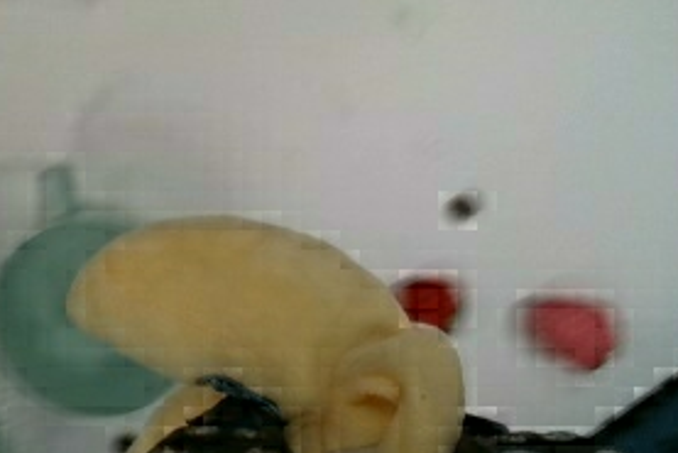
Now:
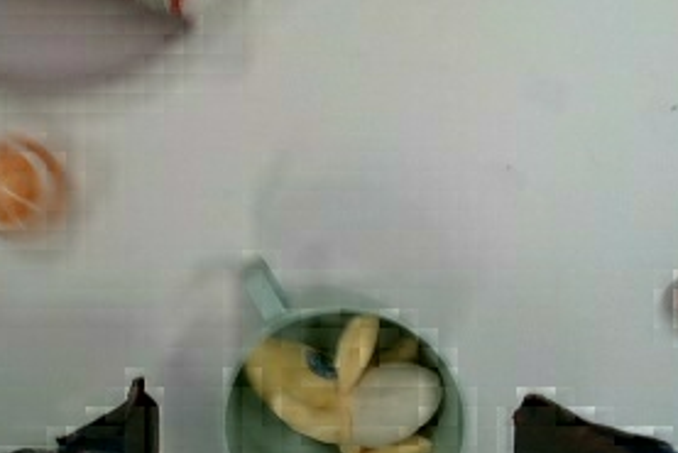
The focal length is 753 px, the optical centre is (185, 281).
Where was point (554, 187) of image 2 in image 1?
out of view
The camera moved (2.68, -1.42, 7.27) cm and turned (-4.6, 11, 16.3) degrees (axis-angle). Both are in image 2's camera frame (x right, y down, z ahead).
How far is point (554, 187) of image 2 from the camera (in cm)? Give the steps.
In image 1: out of view, so can't triangulate
Estimated depth: about 44.0 cm
